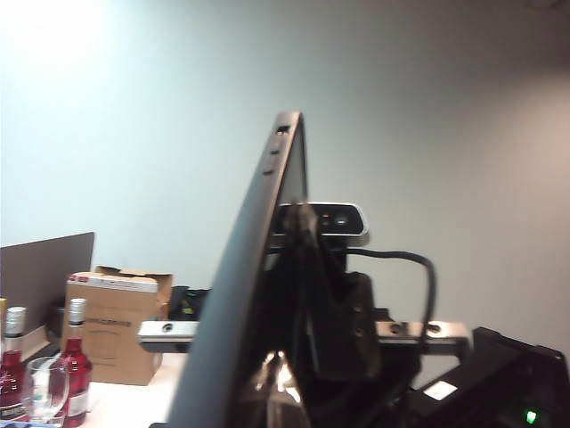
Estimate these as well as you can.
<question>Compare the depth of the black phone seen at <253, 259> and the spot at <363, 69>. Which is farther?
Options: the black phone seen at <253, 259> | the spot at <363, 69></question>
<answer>the spot at <363, 69></answer>
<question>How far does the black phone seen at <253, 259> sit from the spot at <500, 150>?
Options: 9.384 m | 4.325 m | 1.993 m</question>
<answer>1.993 m</answer>
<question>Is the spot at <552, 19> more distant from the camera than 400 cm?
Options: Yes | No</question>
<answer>No</answer>
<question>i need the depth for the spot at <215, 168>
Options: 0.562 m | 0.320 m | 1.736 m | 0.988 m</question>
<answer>1.736 m</answer>
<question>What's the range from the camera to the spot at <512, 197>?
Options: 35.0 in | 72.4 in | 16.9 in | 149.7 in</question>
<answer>72.4 in</answer>
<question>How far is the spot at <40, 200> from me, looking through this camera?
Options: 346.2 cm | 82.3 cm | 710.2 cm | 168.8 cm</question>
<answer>168.8 cm</answer>
